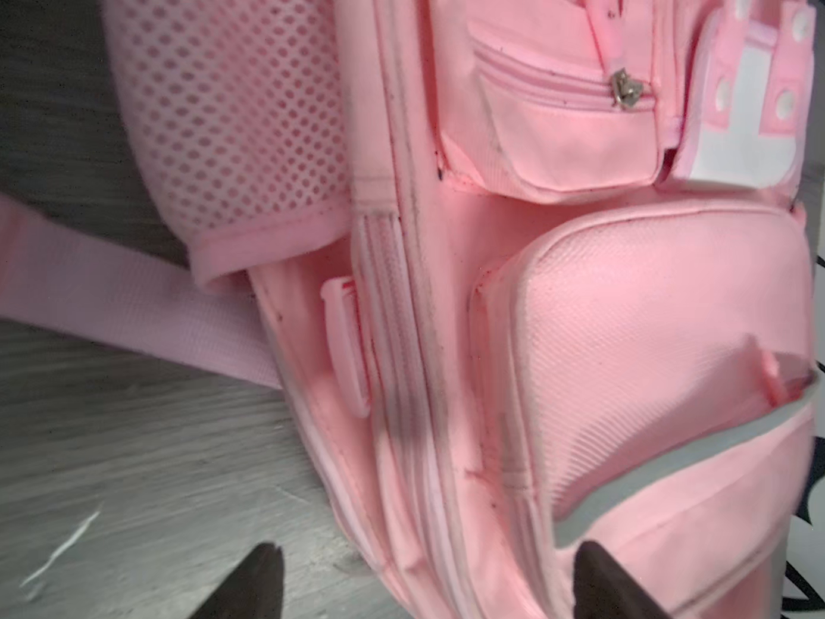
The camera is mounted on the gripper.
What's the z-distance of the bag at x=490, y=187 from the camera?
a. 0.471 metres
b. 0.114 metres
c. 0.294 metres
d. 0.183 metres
b
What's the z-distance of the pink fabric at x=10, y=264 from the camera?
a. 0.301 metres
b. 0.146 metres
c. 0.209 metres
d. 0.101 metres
d
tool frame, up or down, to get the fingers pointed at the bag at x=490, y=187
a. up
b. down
a
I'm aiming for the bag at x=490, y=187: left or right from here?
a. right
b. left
a
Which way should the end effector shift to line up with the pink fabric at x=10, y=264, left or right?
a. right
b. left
b
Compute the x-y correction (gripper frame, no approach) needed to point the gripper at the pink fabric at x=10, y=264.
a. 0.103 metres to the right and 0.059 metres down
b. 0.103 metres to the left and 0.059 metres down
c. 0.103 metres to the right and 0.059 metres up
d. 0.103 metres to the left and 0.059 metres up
d
